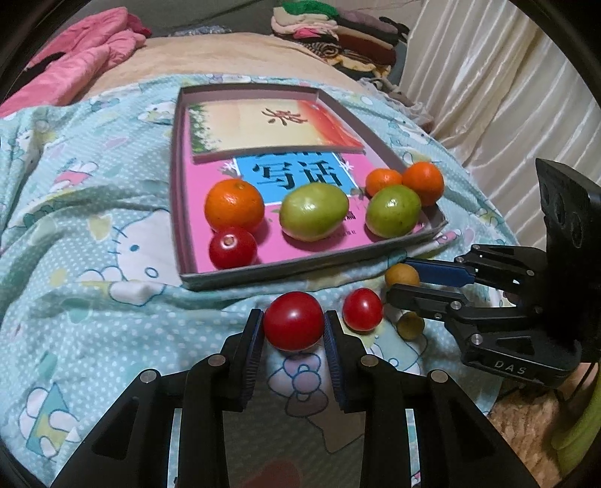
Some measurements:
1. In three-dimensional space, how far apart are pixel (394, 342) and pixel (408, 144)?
12.3 inches
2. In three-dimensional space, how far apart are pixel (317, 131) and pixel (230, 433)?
11.9 inches
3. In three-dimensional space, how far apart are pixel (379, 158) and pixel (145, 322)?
11.0 inches
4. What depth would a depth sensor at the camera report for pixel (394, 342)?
6.2 inches
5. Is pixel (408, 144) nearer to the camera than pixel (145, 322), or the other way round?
Pixel (145, 322)
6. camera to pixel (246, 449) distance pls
3.6 inches
